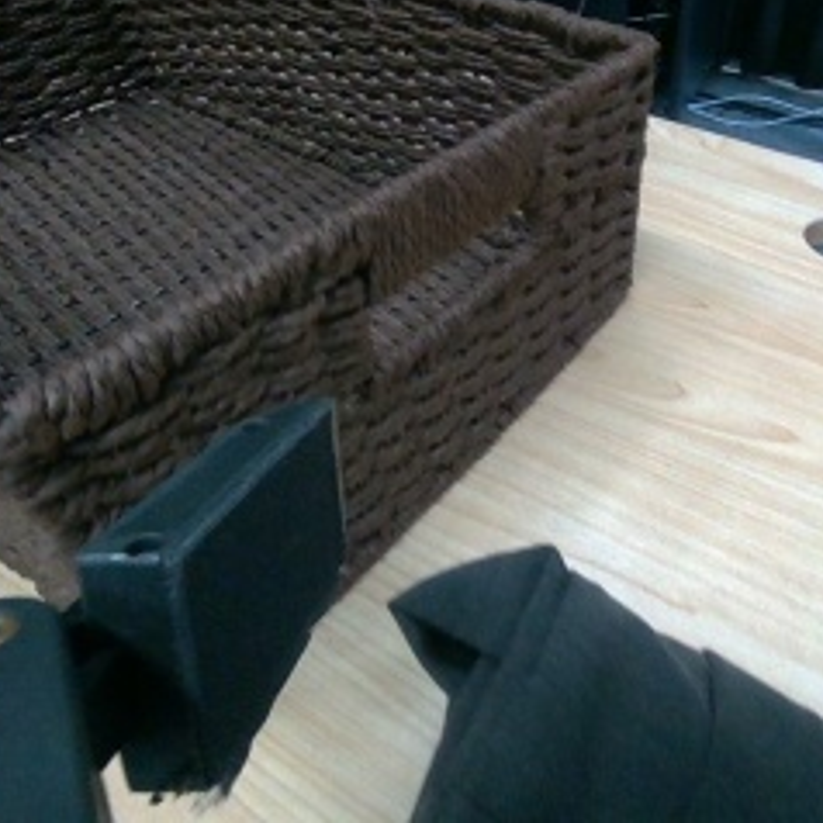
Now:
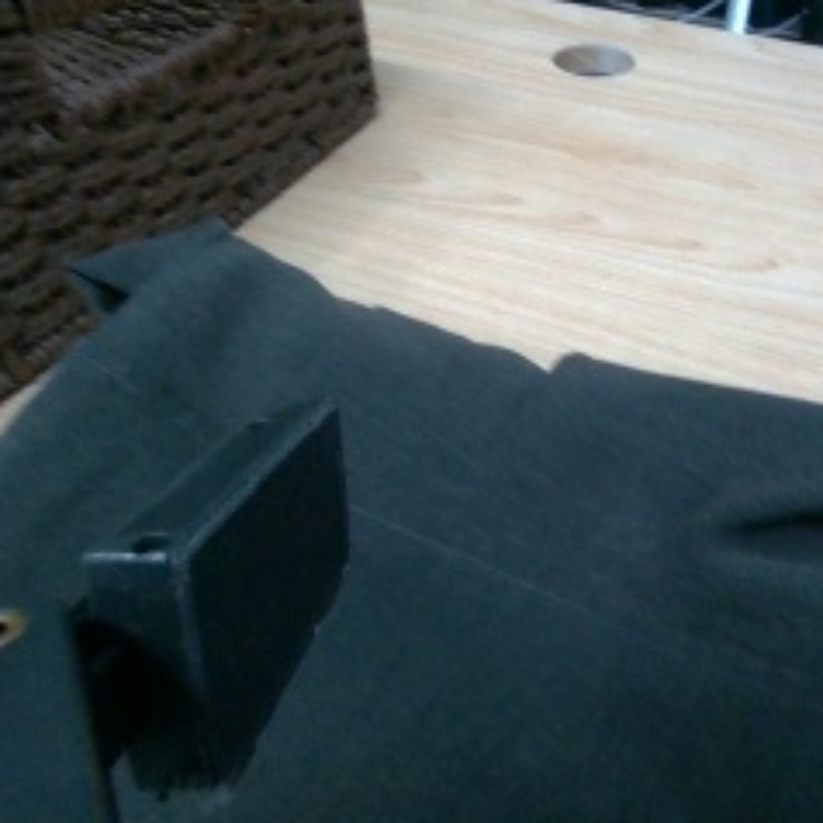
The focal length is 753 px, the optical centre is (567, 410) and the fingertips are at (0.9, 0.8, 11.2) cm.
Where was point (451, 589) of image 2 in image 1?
out of view
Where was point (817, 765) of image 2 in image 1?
out of view
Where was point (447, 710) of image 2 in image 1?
out of view
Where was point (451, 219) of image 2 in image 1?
[724, 457]
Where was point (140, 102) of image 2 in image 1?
[443, 345]
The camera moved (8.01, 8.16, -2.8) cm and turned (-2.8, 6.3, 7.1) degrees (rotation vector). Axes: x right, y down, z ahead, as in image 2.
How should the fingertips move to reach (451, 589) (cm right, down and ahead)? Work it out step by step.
Same point in image 1: out of view, so can't triangulate
Estimated depth ≈ 16.8 cm
Right of the camera = (x - centre x) · depth / focal length = (451 - 567) · 16.8 / 753 = -2.6 cm
Down from the camera = (y - centre y) · depth / focal length = (589 - 410) · 16.8 / 753 = 4.0 cm
From the fingertips = (right, down, depth) - fingertips = (-2.6, 4.0, 16.8) - (0.9, 0.8, 11.2) = (-3.5, 3.2, 5.6) cm
Would closing now pinch that exact spot? no
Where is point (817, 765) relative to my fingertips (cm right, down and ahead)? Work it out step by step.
Same point in image 1: out of view, so can't triangulate
Estimated depth ≈ 13.0 cm
Right of the camera = (x - centre x) · depth / focal length = (817 - 567) · 13.0 / 753 = 4.3 cm
Down from the camera = (y - centre y) · depth / focal length = (765 - 410) · 13.0 / 753 = 6.1 cm
From the fingertips = (right, down, depth) - fingertips = (4.3, 6.1, 13.0) - (0.9, 0.8, 11.2) = (3.4, 5.3, 1.8) cm
Would closing now pinch that exact spot? no
